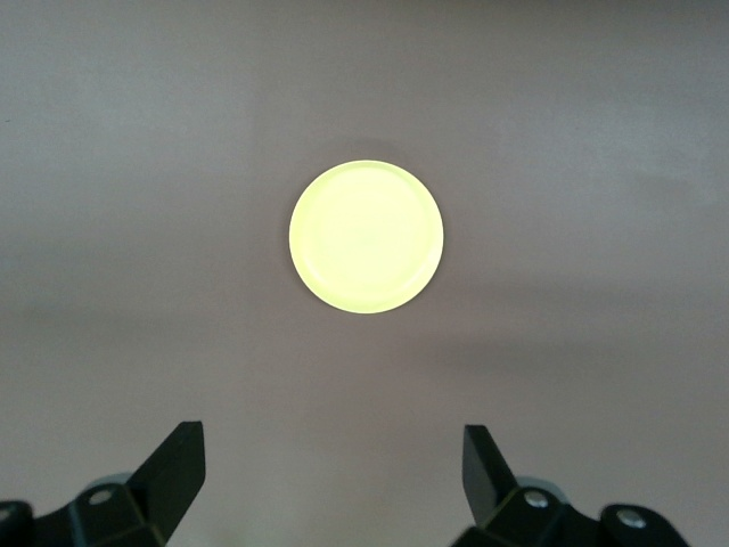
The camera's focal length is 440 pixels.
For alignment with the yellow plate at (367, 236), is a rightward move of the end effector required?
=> yes
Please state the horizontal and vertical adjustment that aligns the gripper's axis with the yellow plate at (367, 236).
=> It's 14 mm to the right and 63 mm up in the gripper's frame.
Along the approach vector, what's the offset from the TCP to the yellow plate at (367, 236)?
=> 389 mm or so.
